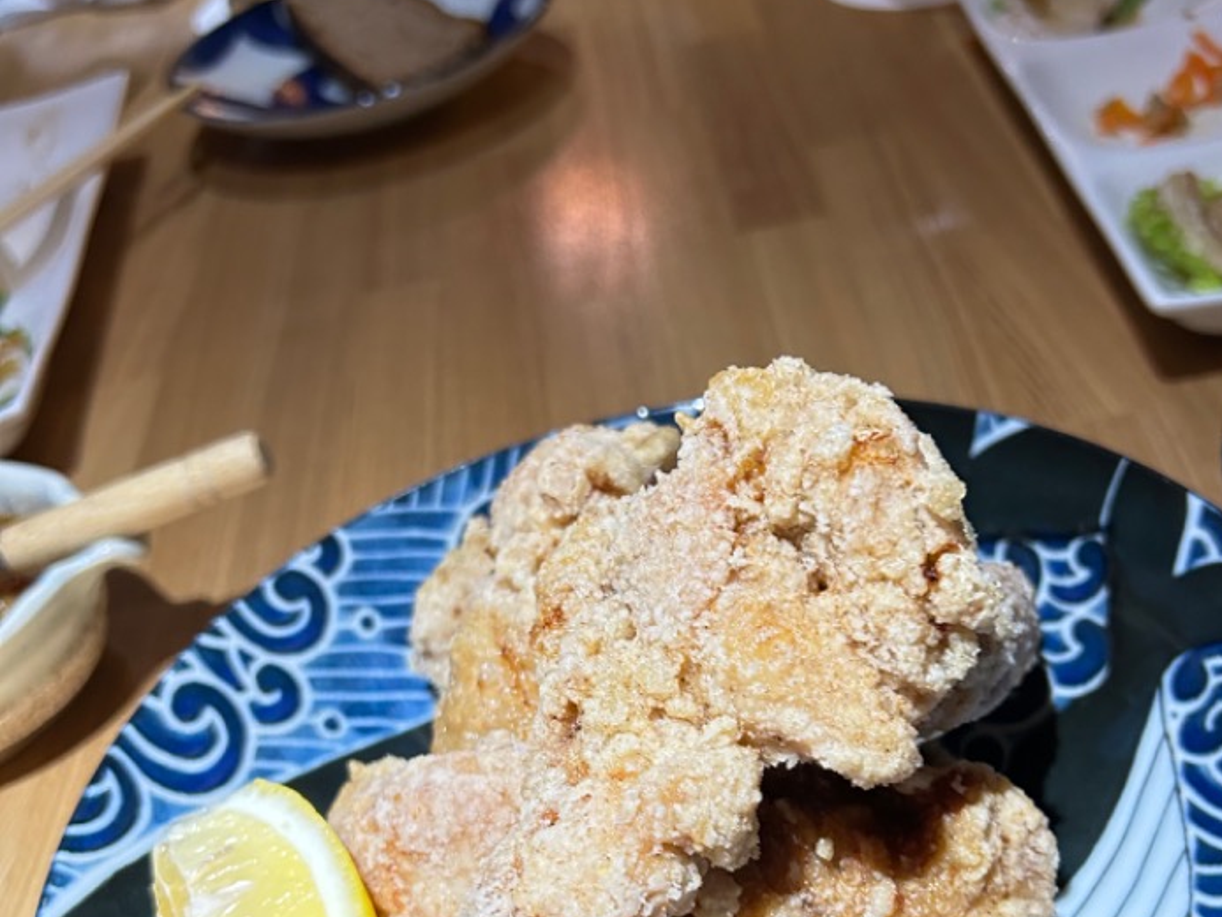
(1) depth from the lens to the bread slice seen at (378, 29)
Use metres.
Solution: 0.742 metres
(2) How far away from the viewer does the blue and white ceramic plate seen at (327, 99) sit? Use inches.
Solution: 29.1 inches
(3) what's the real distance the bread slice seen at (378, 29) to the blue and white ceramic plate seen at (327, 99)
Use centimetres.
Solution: 3.3 centimetres
